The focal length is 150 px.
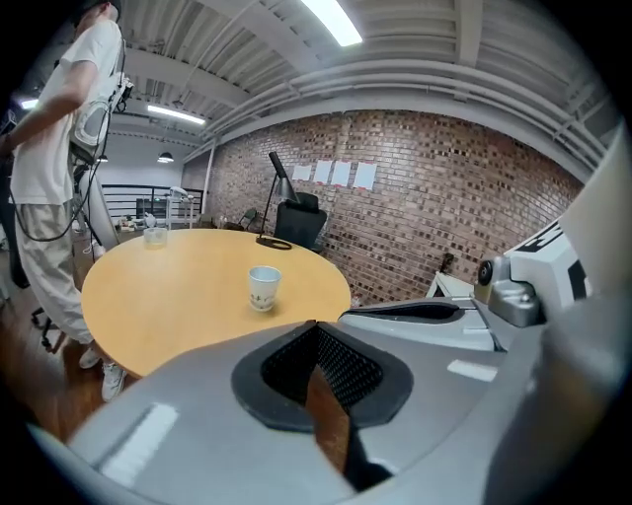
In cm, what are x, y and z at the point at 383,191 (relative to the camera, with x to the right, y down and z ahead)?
(73.2, -63.4, 145.2)

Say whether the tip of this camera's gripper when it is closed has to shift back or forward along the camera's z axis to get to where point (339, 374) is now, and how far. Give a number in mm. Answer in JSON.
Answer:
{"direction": "back", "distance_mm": 33}

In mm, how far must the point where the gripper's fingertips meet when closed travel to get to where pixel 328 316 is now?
289

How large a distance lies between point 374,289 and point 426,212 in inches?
38.90

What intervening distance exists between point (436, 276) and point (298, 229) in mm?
1441

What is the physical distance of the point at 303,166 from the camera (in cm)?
195.1

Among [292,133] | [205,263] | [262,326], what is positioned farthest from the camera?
[292,133]

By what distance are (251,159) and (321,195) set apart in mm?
1939

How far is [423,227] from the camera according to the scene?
1.29 meters

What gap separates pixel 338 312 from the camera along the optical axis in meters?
0.40

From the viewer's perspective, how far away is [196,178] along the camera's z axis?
3.92 meters

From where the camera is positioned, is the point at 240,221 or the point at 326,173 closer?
the point at 326,173

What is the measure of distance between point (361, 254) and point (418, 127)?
1.59m

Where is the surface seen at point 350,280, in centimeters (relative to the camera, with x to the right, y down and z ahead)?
(42.0, 36.0, 174.9)

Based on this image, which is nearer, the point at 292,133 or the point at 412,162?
the point at 412,162

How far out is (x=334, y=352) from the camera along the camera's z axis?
3.29 inches

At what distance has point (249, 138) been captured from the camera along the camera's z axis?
8.582 feet

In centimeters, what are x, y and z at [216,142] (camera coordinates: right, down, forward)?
(-291.4, -322.2, 335.4)

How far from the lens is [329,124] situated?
5.478 feet

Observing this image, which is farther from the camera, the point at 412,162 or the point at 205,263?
the point at 412,162

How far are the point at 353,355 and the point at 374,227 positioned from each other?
64.24 inches

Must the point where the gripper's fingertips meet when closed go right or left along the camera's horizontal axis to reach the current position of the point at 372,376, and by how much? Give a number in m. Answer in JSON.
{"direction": "right", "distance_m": 0.019}

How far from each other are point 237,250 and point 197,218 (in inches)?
162.14

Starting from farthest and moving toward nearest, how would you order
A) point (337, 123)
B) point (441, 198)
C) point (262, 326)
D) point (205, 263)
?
point (337, 123) → point (441, 198) → point (205, 263) → point (262, 326)

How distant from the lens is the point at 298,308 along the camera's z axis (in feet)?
1.24

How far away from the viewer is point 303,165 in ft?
6.40

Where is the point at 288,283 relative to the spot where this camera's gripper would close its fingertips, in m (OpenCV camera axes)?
(-0.097, 0.058, 0.384)
